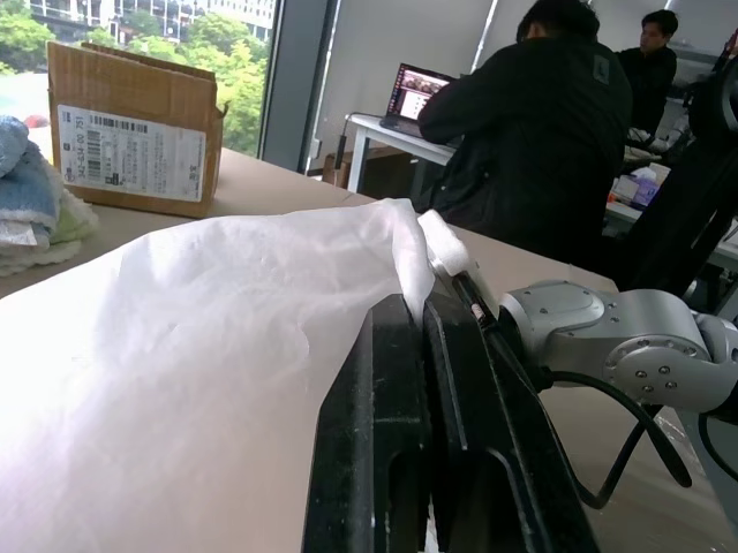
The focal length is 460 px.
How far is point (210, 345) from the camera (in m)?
0.107
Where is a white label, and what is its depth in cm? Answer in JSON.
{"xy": [111, 152], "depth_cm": 39.6}
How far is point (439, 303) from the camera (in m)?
0.081
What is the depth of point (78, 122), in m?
0.379
